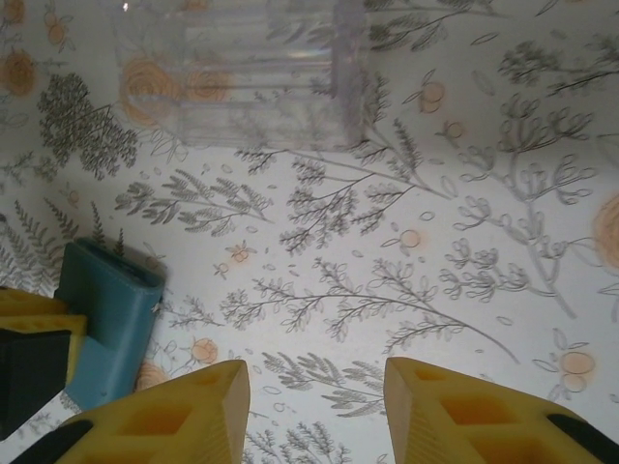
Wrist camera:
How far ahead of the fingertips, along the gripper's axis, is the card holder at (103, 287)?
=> 0.123 meters
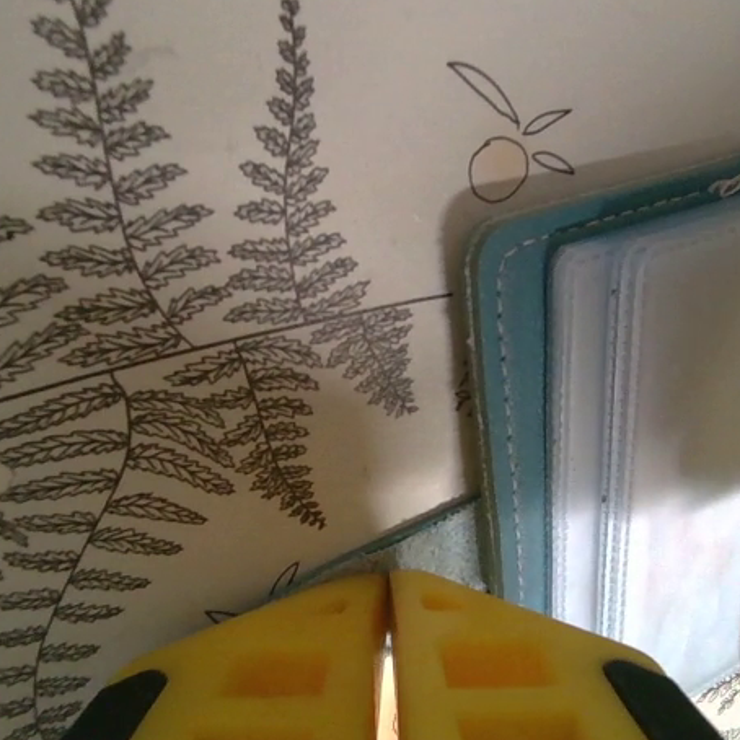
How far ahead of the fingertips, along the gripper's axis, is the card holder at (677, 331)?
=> 0.010 meters
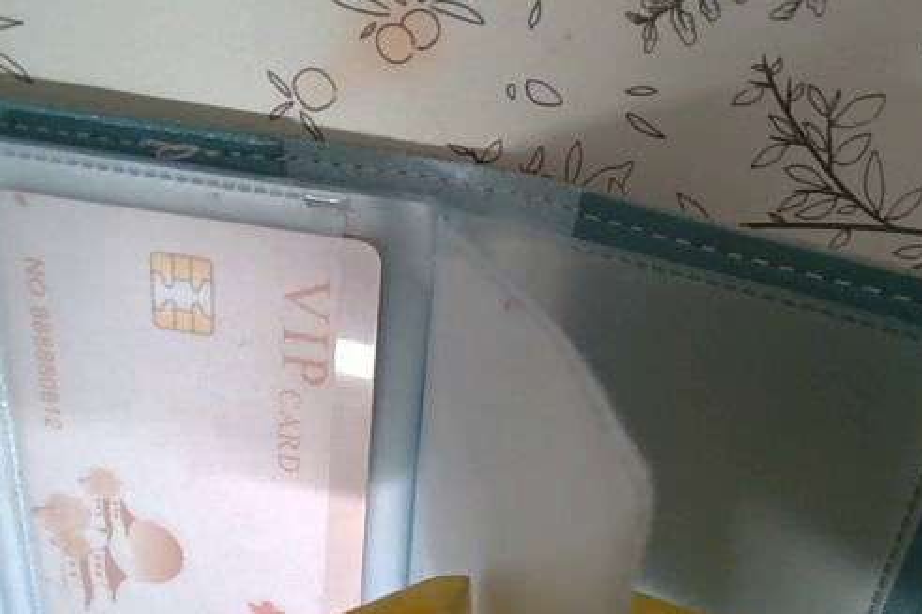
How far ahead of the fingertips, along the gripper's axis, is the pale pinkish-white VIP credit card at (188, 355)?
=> 0.023 meters
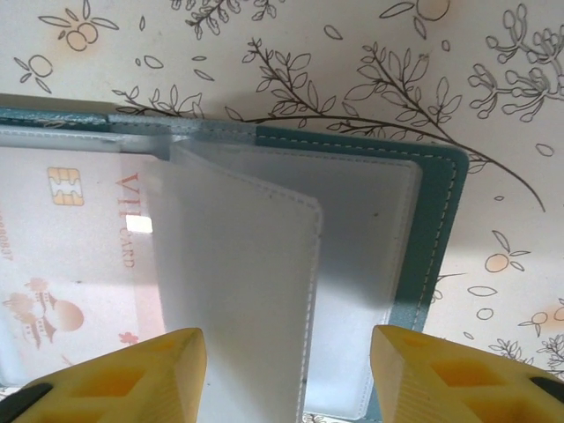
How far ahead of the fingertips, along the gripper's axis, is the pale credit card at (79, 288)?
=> 0.021 meters
